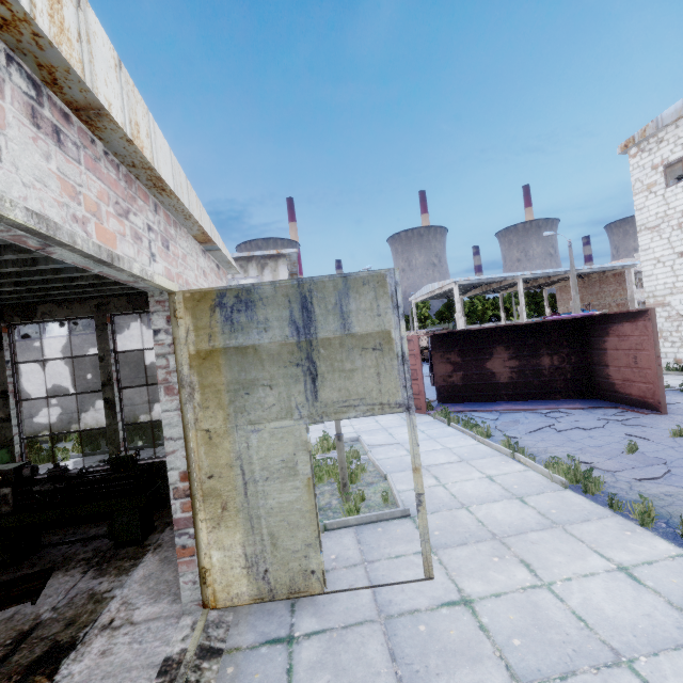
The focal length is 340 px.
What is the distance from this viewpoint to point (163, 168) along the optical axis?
11.7ft

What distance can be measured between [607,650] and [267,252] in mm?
16778

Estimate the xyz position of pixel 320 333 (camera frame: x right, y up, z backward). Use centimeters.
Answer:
(-25, 10, -416)

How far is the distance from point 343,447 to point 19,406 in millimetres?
6699

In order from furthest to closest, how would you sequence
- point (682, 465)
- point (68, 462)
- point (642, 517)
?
point (68, 462)
point (682, 465)
point (642, 517)

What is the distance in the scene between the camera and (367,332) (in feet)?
13.7

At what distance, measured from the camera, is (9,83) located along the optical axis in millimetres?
1918

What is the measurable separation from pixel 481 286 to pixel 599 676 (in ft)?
143

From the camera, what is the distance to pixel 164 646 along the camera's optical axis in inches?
145

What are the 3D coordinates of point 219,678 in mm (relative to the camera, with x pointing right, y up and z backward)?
(-1196, -3295, -3342)

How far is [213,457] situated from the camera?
162 inches

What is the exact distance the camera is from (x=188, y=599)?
4113 millimetres

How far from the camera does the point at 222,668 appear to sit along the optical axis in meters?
3.44

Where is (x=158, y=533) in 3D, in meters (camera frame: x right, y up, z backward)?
(-3.30, -3.45, -6.15)

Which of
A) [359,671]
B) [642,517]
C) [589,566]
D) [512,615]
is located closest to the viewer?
[359,671]

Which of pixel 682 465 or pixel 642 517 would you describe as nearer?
pixel 642 517

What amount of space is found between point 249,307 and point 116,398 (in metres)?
4.94

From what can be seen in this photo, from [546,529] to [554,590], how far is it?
132cm

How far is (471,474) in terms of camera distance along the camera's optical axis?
7367mm

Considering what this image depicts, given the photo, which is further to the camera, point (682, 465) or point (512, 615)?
point (682, 465)

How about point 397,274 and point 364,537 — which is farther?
point 364,537

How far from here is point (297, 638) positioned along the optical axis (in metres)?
3.70

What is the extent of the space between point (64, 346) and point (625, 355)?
22.7m
